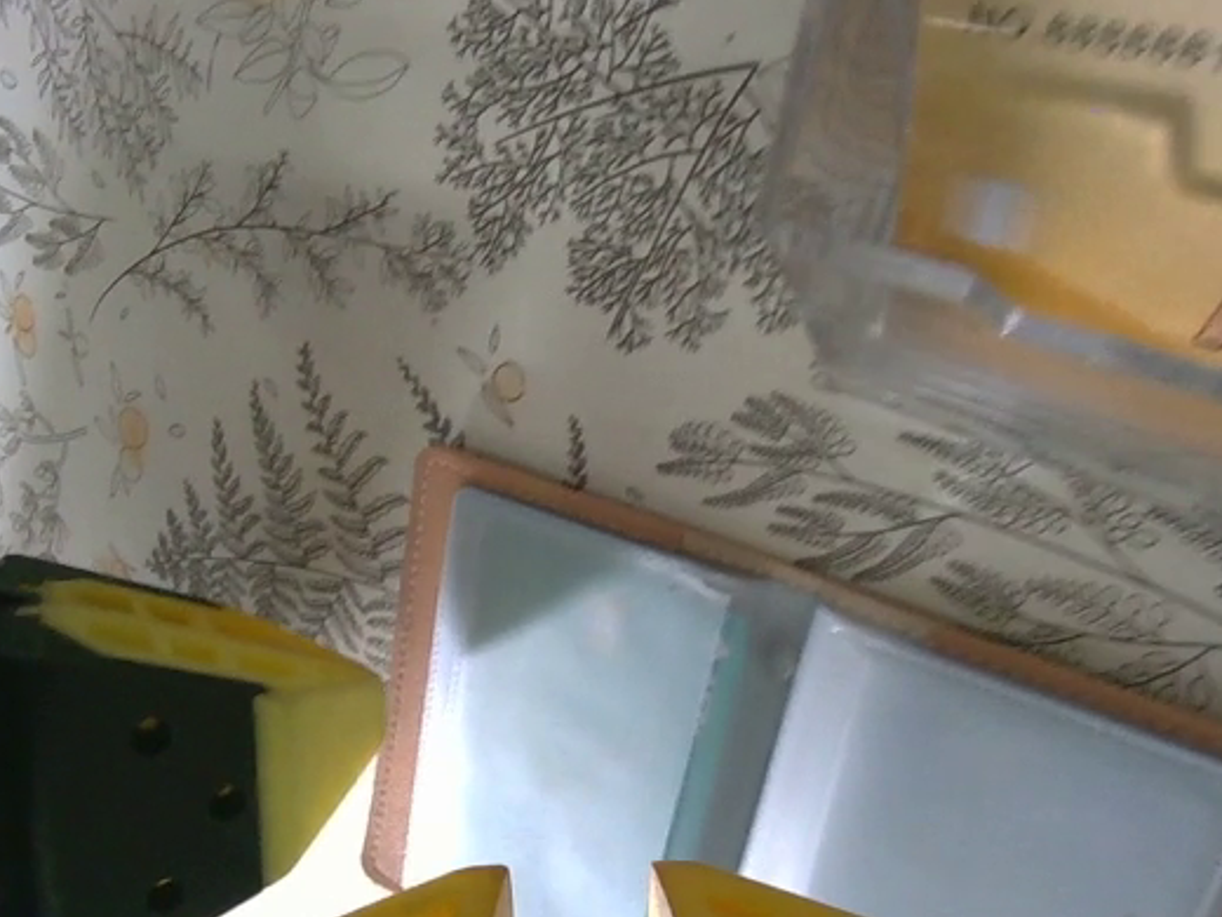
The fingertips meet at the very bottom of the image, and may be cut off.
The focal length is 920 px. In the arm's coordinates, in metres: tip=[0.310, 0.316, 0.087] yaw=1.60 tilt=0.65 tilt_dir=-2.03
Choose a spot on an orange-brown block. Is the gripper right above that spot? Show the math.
Orange-brown block: at (1058, 161)
Going straight down, the gripper lands at: (796, 732)
Error right in the picture ≈ 0.035 m
Error up in the picture ≈ 0.074 m
Picture right, in the arm's axes = (cos(yaw), sin(yaw)) = (cos(1.60), sin(1.60)) = (-0.029, 1.000)
Picture up, in the arm's axes = (-sin(yaw), cos(yaw)) = (-1.000, -0.029)
Move = error right × picture right + error up × picture up = 0.035 × (-0.029, 1.000) + 0.074 × (-1.000, -0.029) = (-0.075, 0.033) m
Target = tip + move = (0.310, 0.316) + (-0.075, 0.033) = (0.235, 0.349) m
Distance to move = √((-0.075)² + 0.033²) = 0.082 m
Lined up (within 0.02 m)? 0.082 ≥ 0.02, so no
